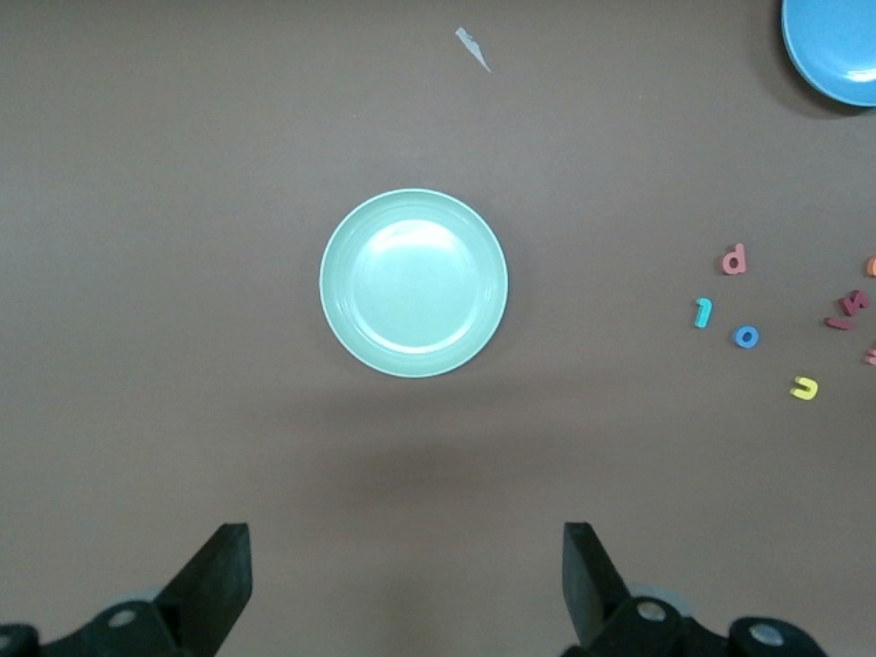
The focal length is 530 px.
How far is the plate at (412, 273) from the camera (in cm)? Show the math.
True span ≈ 19.7 cm
Opposite edges: (414, 189), (414, 377)
Apparent span = 377 - 189 = 188 px
Depth = focal length · true span / apparent span = 530 · 19.7 / 188 = 55.5 cm
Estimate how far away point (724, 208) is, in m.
0.576
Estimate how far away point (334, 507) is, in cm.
61.2
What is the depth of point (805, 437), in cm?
60.9
